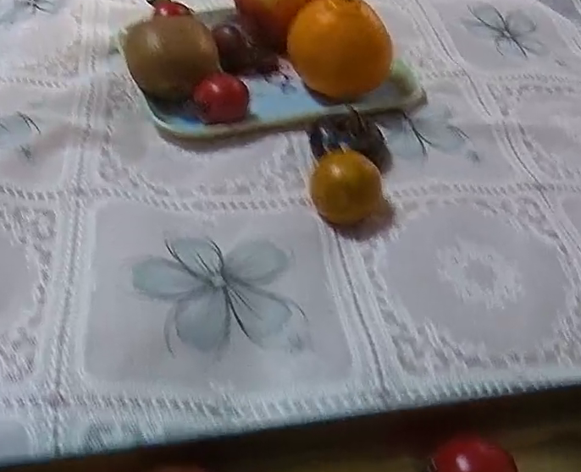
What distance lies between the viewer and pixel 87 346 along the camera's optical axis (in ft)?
0.817

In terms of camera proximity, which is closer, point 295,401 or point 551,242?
point 295,401

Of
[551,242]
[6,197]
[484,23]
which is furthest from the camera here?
[484,23]

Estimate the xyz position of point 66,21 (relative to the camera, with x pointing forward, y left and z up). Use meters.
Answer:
(0.455, 0.165, 0.174)

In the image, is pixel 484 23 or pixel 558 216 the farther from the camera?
pixel 484 23

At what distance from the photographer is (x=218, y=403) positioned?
0.247 m

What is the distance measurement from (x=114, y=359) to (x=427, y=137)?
0.805 ft

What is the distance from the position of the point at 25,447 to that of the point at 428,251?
0.214 metres

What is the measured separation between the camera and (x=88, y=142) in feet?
1.149

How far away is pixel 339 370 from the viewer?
265 millimetres

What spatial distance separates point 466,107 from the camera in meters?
0.423

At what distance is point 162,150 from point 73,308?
13.6 cm

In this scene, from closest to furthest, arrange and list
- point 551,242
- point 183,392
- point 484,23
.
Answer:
point 183,392 → point 551,242 → point 484,23

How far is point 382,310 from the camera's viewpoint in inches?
11.46

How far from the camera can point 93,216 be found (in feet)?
1.013

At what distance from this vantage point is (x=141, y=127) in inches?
14.98

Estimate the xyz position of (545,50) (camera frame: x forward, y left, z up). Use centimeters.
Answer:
(49.3, -22.1, 16.3)

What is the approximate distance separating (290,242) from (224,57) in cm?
17.1

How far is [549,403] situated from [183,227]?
7.57 inches

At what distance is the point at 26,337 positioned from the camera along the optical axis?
249 millimetres

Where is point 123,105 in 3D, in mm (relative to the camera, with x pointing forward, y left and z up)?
(389, 103, 86)

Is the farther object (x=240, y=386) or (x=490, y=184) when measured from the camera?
(x=490, y=184)

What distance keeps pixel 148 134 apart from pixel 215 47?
75mm
